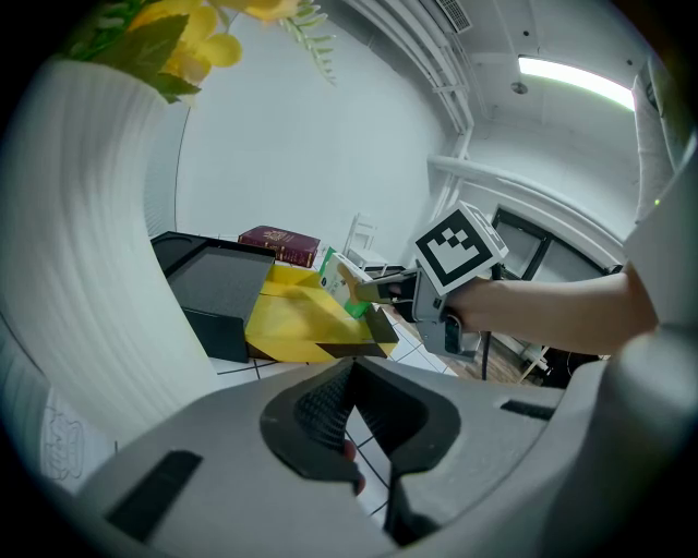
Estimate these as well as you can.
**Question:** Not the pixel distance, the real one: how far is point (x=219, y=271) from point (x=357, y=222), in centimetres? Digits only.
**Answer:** 185.6

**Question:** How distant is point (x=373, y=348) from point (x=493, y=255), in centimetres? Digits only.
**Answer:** 18.7

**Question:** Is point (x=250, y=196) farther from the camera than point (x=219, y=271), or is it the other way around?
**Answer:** point (x=250, y=196)

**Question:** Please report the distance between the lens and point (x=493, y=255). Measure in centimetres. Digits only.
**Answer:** 11.0

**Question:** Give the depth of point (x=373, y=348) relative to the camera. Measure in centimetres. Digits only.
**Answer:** 22.7

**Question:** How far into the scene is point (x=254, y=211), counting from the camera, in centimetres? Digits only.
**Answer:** 116.9

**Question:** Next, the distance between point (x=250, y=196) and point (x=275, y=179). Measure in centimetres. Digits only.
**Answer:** 24.3

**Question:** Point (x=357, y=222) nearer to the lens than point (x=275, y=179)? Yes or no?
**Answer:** No.

